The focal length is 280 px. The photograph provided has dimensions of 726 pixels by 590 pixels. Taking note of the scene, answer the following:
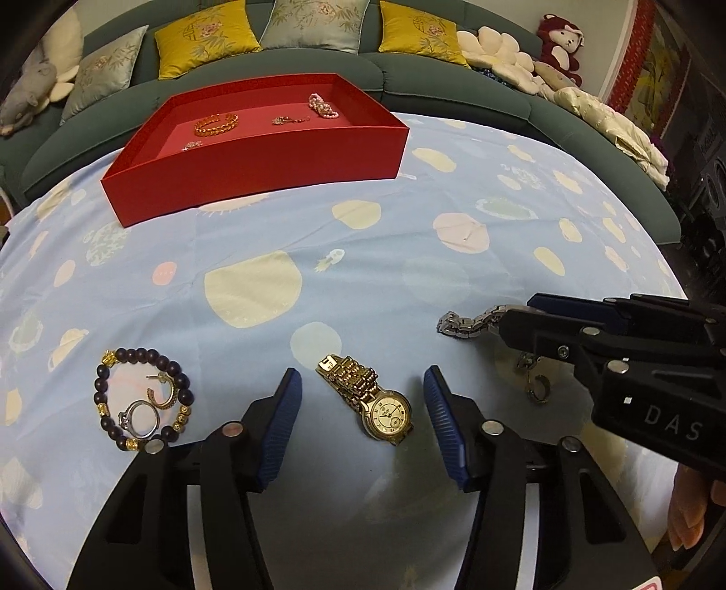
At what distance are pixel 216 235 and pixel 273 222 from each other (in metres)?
0.040

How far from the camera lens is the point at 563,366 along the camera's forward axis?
141 millimetres

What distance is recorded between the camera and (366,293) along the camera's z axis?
0.152m

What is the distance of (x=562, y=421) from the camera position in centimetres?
12.1

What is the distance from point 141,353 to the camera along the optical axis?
110 mm

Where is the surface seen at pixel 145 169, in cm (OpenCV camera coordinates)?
(-14.8, -9.1, 13.0)

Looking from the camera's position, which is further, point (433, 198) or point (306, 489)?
point (433, 198)

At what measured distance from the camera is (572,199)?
28.3cm

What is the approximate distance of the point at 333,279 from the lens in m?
0.154

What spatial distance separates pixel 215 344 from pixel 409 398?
0.318ft

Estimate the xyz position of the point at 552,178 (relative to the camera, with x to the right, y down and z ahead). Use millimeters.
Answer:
(270, -182, 307)

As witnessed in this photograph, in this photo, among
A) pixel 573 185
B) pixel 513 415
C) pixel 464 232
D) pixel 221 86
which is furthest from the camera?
pixel 573 185

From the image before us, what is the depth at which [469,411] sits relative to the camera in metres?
0.085

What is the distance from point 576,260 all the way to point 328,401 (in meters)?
0.245

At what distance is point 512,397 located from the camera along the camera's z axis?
0.128 meters

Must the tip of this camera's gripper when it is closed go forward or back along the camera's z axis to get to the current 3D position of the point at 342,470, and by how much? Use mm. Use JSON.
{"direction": "back", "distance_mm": 29}

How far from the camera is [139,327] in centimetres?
11.9

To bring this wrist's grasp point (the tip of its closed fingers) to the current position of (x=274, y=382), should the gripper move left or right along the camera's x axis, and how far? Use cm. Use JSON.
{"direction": "left", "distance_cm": 4.0}

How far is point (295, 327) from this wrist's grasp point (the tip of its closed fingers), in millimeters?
42

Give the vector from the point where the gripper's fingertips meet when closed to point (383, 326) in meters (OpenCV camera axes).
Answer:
(0.010, -0.024, 0.012)

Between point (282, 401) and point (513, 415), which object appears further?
point (513, 415)

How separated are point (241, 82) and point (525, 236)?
386mm

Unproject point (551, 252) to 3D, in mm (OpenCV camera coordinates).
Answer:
(161, -45, 202)

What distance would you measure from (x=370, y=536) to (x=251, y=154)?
0.734 ft

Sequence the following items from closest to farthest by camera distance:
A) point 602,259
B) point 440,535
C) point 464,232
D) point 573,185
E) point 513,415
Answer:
point 440,535
point 513,415
point 464,232
point 602,259
point 573,185

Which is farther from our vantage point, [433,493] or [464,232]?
[464,232]

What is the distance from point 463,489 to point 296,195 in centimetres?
19.9
